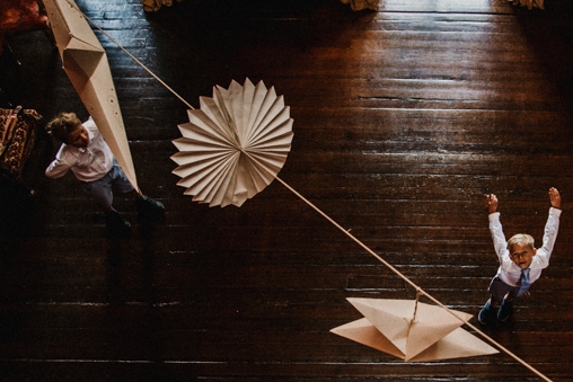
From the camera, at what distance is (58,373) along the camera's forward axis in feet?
15.7

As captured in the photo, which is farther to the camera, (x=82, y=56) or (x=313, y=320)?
(x=313, y=320)

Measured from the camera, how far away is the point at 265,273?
4.98 m

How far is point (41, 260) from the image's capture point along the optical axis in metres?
5.32

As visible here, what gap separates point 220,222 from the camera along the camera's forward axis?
17.4 ft

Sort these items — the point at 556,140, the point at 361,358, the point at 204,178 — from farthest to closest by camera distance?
the point at 556,140, the point at 361,358, the point at 204,178

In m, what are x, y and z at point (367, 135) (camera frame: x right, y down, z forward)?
(0.76, -0.52, 5.60)

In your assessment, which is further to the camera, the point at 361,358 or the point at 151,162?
the point at 151,162

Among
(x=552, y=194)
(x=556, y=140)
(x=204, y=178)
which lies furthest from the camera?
(x=556, y=140)

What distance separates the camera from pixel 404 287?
4744 millimetres

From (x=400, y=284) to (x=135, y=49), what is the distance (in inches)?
143

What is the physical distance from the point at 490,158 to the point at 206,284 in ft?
9.02

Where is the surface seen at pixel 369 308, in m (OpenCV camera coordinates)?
(0.32, 0.45, 2.26)

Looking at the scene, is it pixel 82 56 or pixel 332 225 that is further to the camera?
pixel 332 225

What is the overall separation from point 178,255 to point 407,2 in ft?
11.9

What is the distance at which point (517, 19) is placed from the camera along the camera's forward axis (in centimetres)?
620

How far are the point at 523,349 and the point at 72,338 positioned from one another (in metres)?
3.55

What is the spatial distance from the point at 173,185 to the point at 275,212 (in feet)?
3.14

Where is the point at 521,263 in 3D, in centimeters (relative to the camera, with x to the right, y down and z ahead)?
(148, 45, 357)

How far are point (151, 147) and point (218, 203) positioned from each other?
3.35 m

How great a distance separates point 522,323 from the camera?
4460 mm

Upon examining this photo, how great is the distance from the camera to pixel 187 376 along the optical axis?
4638 mm

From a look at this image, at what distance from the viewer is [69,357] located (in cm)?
485
